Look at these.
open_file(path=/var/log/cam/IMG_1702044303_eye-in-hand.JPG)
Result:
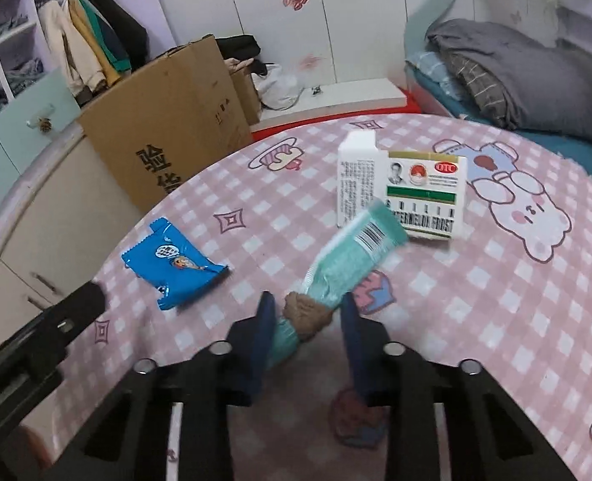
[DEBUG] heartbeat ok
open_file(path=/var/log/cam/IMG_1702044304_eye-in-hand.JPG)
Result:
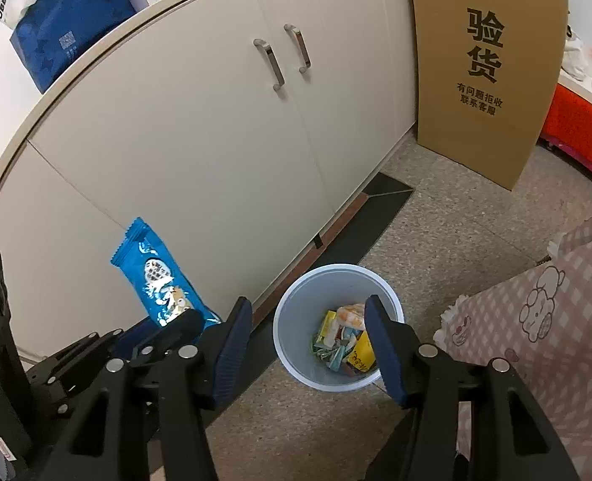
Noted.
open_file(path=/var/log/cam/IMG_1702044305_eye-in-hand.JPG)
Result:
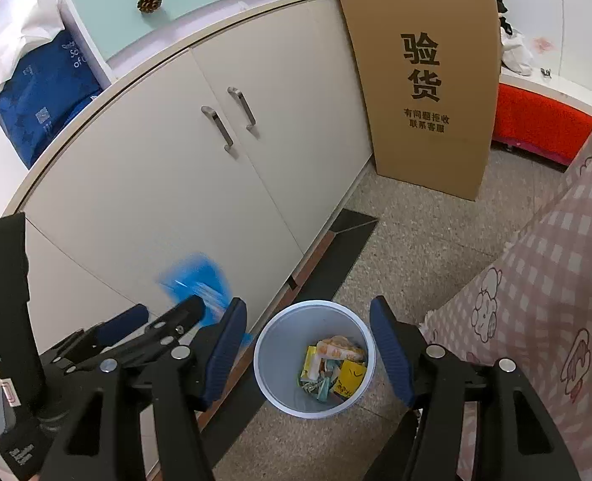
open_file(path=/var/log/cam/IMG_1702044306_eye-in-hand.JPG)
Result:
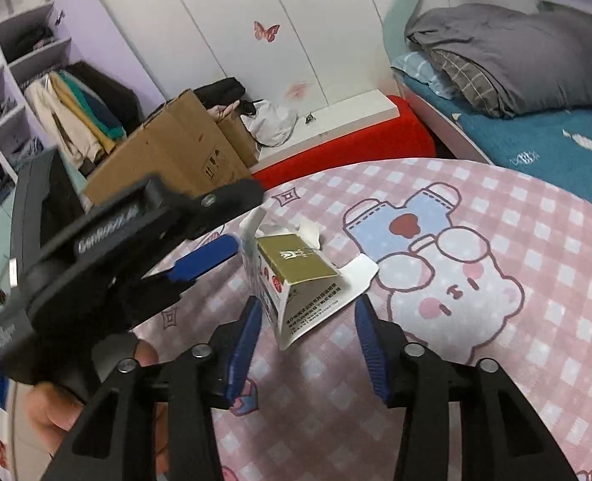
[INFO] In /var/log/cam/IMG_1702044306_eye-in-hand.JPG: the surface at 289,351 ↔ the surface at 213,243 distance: 10.2 cm
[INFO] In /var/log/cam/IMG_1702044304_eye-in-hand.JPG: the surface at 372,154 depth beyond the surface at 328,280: 21.4 cm
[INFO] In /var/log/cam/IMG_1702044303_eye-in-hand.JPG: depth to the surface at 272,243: 16.6 cm
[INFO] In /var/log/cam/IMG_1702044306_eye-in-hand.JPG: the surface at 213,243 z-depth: 19.6 cm
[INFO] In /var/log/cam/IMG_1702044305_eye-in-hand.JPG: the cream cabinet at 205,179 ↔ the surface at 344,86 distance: 53.4 cm
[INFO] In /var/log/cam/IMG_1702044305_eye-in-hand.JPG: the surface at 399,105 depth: 70.2 cm
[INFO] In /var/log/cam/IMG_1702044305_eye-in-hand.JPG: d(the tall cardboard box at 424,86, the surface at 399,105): 11.8 cm
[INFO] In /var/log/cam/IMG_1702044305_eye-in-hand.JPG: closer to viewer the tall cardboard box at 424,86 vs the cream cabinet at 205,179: the cream cabinet
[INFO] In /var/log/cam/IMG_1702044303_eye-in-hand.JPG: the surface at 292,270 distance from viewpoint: 15.0 cm
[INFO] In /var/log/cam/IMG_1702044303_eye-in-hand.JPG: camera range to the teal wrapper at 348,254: 13.1 cm
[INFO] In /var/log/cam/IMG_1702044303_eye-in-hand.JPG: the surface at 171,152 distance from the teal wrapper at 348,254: 73.7 cm
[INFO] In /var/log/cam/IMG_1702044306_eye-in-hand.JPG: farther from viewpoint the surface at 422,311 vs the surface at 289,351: the surface at 289,351
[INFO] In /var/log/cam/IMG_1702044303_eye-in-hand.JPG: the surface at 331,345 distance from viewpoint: 11.7 cm
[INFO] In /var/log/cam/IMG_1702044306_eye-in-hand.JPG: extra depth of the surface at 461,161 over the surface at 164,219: 8.0 cm
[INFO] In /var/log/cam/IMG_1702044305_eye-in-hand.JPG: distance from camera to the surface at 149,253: 41.5 cm
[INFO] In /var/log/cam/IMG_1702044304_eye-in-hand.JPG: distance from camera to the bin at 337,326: 62.9 cm
